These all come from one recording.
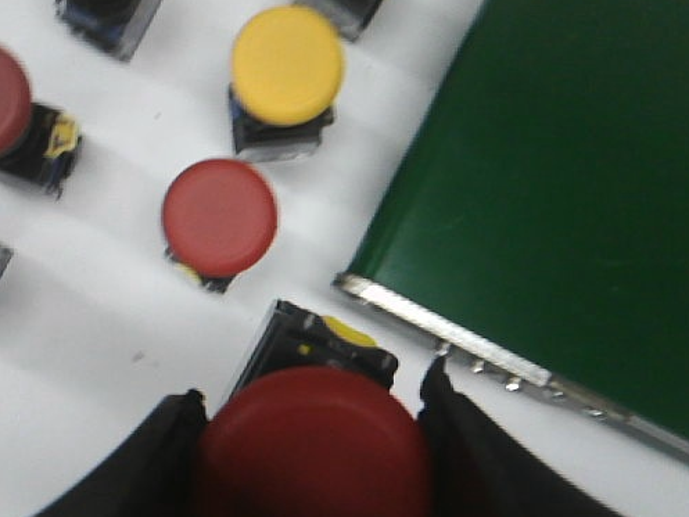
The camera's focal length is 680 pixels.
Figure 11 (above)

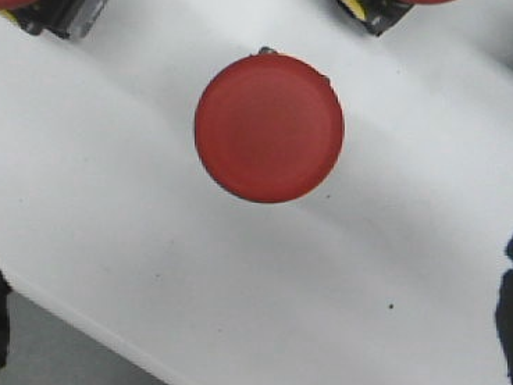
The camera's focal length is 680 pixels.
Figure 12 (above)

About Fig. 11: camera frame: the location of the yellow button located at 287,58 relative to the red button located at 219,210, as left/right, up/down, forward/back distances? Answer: 0.022 meters right; 0.051 meters up; 0.005 meters forward
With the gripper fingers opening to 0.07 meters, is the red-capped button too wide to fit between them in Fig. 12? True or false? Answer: False
